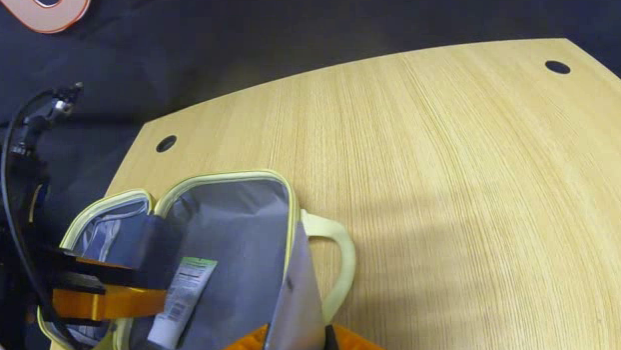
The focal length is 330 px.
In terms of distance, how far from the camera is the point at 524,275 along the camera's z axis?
0.906ft

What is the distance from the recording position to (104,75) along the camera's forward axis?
61.1 centimetres

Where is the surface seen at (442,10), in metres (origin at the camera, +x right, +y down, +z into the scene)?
(0.263, -0.370, 0.518)

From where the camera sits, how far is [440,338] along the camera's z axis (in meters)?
0.260

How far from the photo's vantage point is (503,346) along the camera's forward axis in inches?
9.05

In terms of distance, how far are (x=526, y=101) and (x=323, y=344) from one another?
1.795 feet

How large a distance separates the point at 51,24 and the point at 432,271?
33.46 inches

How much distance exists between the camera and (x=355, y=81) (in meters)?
0.617

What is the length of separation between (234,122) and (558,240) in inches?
24.06

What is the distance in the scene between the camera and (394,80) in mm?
583

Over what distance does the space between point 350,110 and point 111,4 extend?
527mm

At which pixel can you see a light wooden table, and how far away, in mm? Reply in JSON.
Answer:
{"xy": [501, 205], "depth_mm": 348}

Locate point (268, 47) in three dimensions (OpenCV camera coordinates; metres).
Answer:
(-0.083, -0.298, 0.610)

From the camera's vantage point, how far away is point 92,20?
470 mm

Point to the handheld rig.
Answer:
(2, 246)

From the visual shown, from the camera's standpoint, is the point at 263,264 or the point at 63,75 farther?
the point at 63,75

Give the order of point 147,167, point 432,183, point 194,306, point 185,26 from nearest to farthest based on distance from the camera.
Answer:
1. point 194,306
2. point 432,183
3. point 185,26
4. point 147,167

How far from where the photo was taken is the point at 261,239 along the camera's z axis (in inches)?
15.88

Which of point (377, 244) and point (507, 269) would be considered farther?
point (377, 244)
